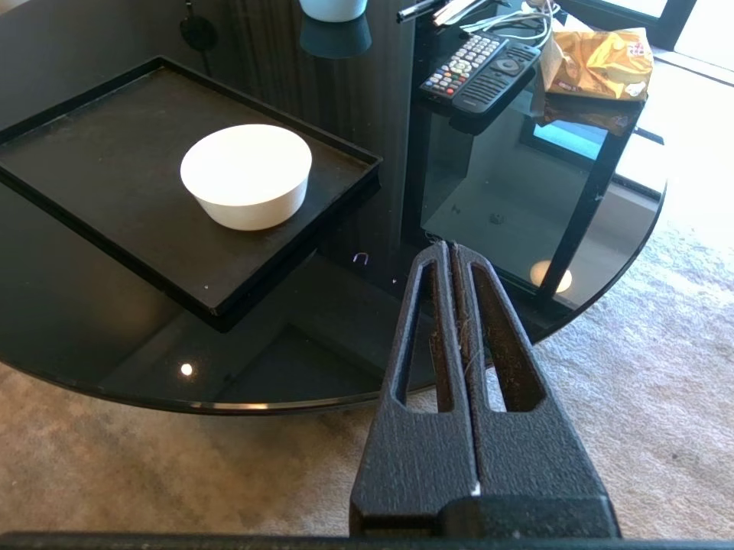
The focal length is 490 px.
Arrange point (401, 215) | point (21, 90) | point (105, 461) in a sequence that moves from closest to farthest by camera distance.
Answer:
point (401, 215), point (21, 90), point (105, 461)

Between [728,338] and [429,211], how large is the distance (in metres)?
0.77

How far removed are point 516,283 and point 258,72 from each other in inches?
17.78

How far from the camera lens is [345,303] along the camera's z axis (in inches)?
17.18

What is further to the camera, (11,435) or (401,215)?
(11,435)

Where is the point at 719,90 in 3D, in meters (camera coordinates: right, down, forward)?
(1.093, -0.574, 1.425)

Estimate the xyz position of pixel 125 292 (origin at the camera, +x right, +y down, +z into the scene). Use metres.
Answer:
(-0.209, 0.015, 0.449)

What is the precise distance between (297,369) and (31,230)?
0.30m

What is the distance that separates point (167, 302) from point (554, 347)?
2.296ft

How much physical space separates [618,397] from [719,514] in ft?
0.72

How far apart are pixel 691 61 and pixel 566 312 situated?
1616 millimetres

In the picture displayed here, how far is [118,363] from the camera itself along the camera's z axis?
40.6 cm

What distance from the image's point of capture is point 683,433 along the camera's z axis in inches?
30.86

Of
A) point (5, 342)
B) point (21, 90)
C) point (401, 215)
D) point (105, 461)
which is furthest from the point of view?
point (105, 461)

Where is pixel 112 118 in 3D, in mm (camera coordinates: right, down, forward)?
(-290, -180, 595)

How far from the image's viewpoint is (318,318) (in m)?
0.43

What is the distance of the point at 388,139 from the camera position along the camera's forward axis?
0.58m

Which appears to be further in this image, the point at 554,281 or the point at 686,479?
the point at 686,479

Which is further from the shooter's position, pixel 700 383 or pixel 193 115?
pixel 700 383

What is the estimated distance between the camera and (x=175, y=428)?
80.8 cm

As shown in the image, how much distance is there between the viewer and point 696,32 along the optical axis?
1.58 m

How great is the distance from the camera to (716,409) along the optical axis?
809 millimetres

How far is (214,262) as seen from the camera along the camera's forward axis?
458 mm
